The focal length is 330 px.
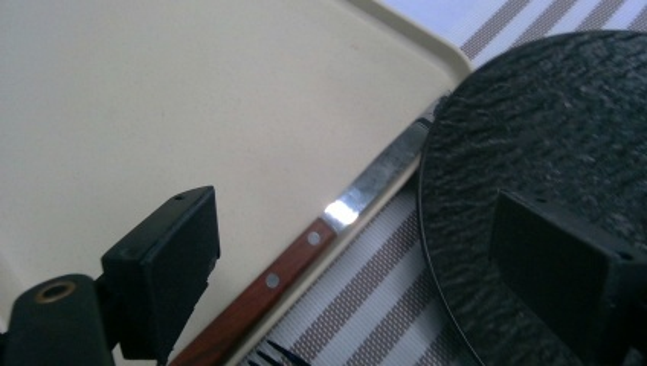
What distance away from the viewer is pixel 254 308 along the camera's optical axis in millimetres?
149

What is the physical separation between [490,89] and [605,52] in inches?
2.65

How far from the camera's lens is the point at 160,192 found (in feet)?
0.605

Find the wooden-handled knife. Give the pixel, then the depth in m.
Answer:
(305,252), 0.156 m

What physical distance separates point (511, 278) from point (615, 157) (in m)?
0.131

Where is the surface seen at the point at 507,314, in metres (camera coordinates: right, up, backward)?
(0.077, -0.055, -0.138)

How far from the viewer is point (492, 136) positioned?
0.169m

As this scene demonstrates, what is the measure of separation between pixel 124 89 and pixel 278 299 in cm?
16.8

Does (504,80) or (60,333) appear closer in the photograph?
(60,333)

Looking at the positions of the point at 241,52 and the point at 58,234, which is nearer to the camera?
the point at 58,234

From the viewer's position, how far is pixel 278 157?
18.8cm

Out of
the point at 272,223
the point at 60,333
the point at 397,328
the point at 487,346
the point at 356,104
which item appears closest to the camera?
the point at 60,333

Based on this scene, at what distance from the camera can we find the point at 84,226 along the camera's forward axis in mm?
180

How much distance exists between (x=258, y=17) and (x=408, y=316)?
0.681 ft

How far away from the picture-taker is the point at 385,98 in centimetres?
19.7

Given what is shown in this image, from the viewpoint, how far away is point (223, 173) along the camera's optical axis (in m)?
0.187

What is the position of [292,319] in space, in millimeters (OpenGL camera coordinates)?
(-15, -65, -157)

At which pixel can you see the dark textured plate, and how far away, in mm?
(550,160), 166 mm

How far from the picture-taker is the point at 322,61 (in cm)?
21.0
